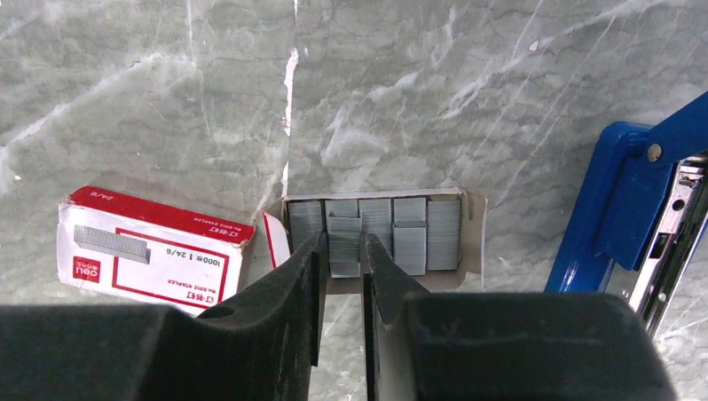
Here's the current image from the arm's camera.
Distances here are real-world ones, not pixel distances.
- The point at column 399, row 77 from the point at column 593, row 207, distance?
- It comes to 9 cm.
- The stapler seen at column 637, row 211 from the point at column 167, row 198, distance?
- It comes to 17 cm.
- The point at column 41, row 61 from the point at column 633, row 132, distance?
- It comes to 21 cm.
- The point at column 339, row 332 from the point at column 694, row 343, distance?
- It comes to 17 cm.
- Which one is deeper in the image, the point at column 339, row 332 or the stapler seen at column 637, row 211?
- The point at column 339, row 332 lies farther out.
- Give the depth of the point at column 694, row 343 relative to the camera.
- Maybe 18 cm.
